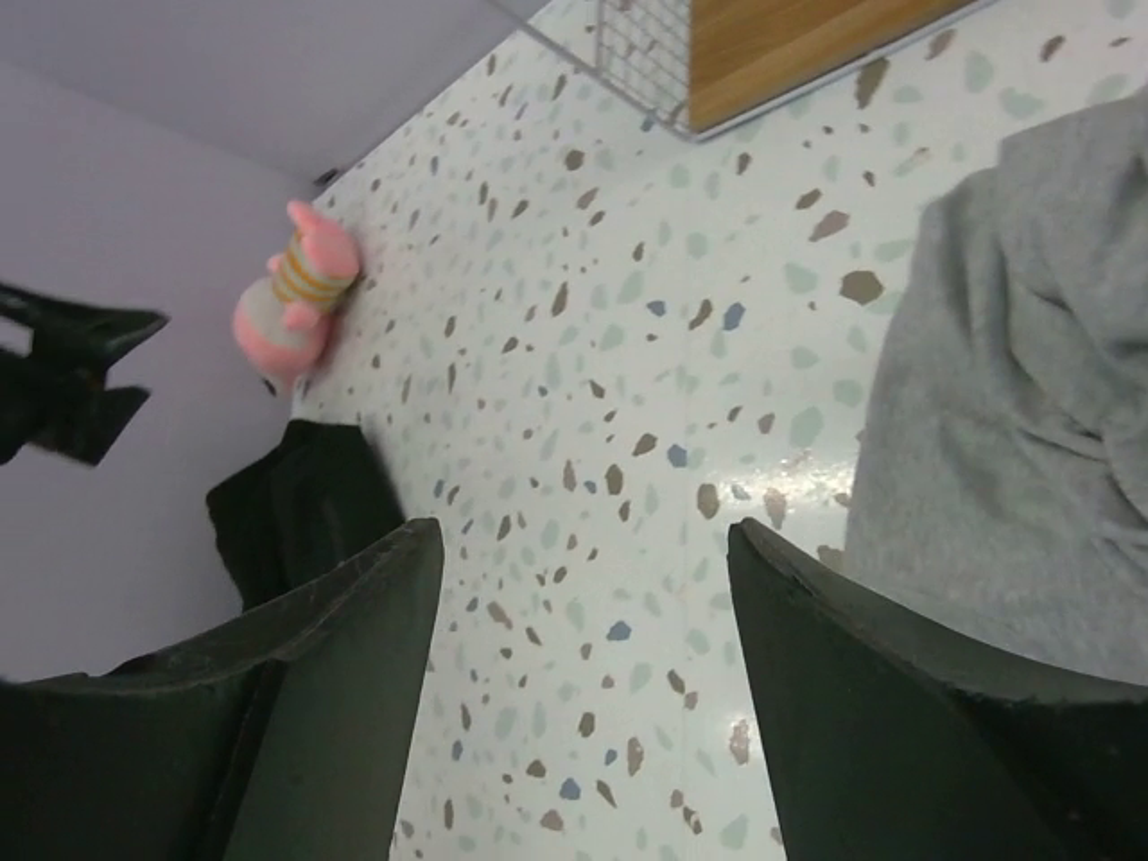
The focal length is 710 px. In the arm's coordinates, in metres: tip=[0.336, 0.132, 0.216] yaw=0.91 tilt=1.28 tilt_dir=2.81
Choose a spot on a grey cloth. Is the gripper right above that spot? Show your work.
Grey cloth: pixel (998, 515)
Where the gripper would land: (942, 571)
Gap right in the picture ≈ 0.023 m
Gap up in the picture ≈ 0.019 m
Picture right, in the arm's axes = (cos(yaw), sin(yaw)) = (cos(0.91), sin(0.91)) = (0.614, 0.790)
Picture up, in the arm's axes = (-sin(yaw), cos(yaw)) = (-0.790, 0.614)
Move = gap right · picture right + gap up · picture up = 0.023 · (0.614, 0.790) + 0.019 · (-0.790, 0.614) = (-0.001, 0.030) m
New position = tip + move = (0.336, 0.132) + (-0.001, 0.030) = (0.335, 0.162) m
Length of the move = √((-0.001)² + 0.030²) = 0.030 m
Lined up (within 0.02 m)? 0.030 ≥ 0.02, so no
